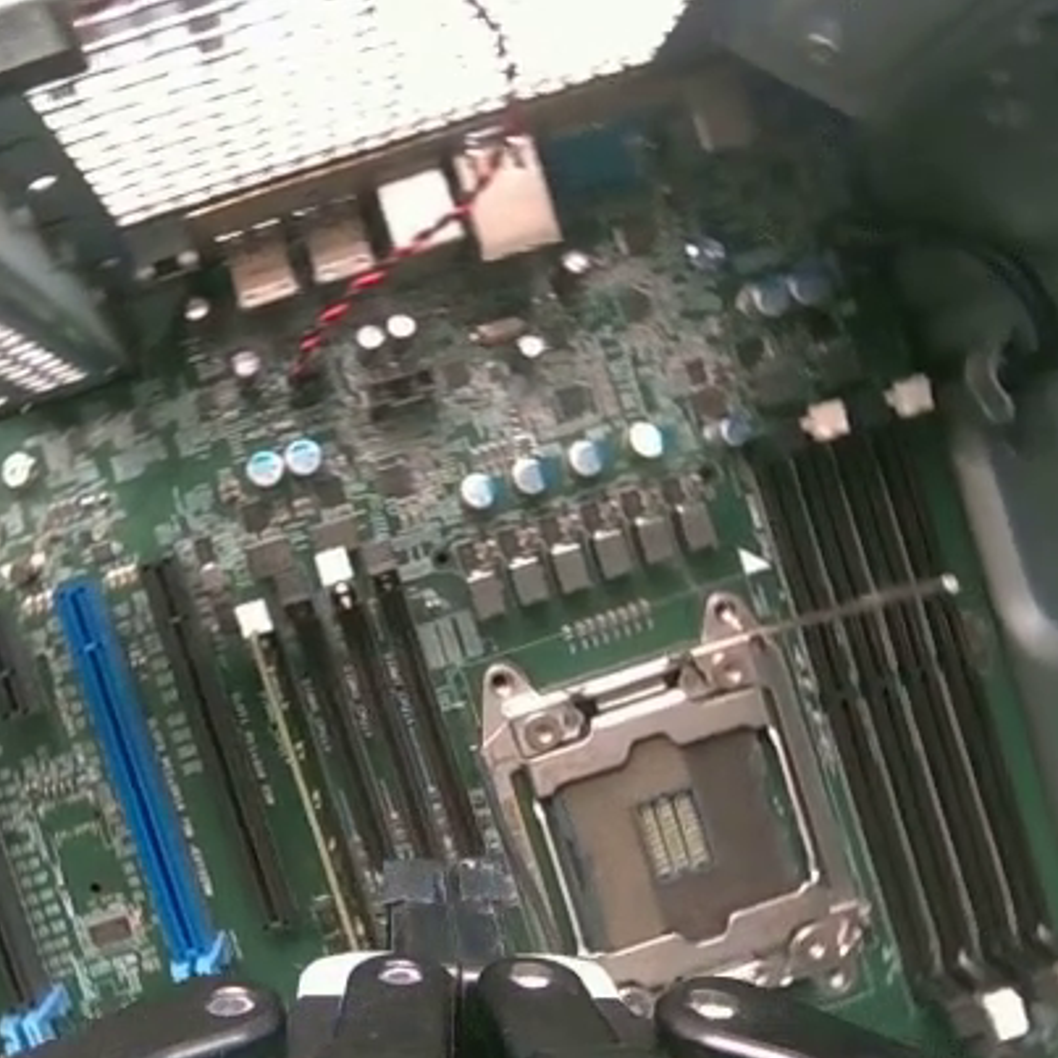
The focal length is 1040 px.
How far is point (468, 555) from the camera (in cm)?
24.6
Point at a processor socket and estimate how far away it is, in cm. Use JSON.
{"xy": [660, 799], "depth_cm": 24.6}
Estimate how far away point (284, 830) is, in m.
0.25
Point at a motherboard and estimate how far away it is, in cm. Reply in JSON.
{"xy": [563, 576], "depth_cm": 24.0}
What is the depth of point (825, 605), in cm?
24.8
